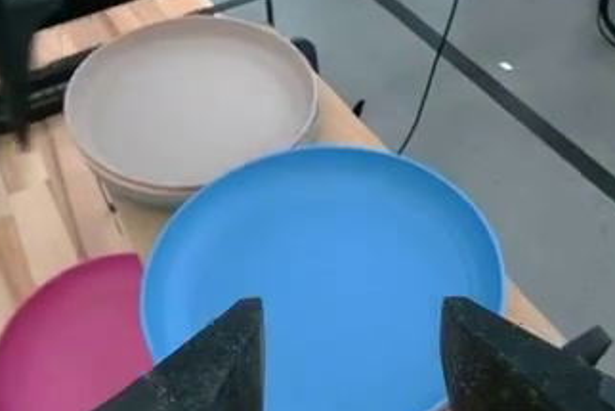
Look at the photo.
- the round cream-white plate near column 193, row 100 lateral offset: 10 cm to the left
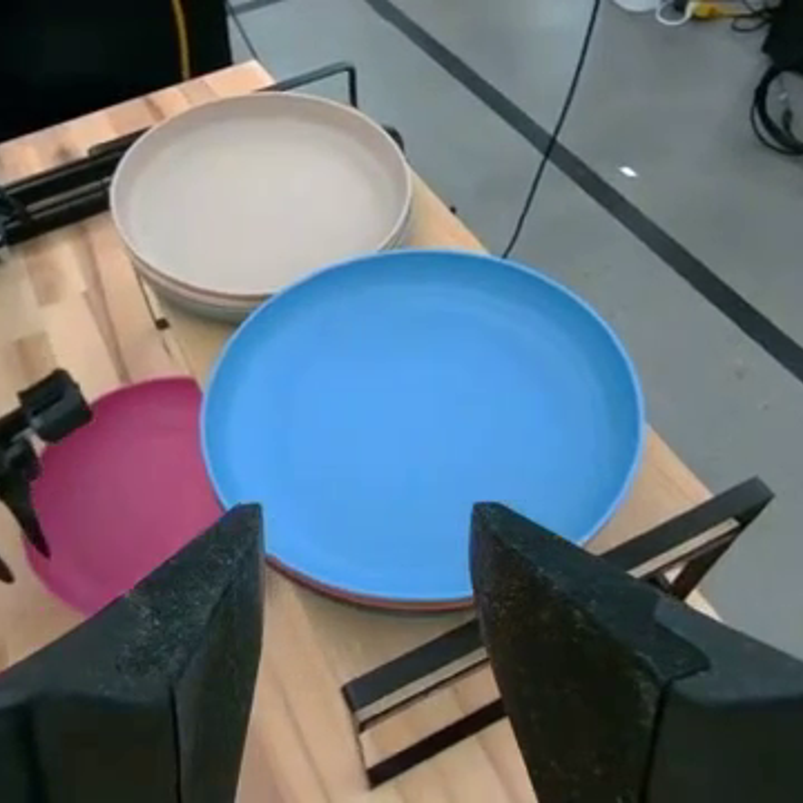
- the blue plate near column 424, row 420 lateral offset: 5 cm to the right
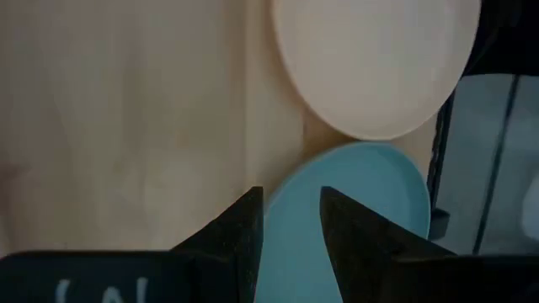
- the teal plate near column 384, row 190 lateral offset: 9 cm to the right
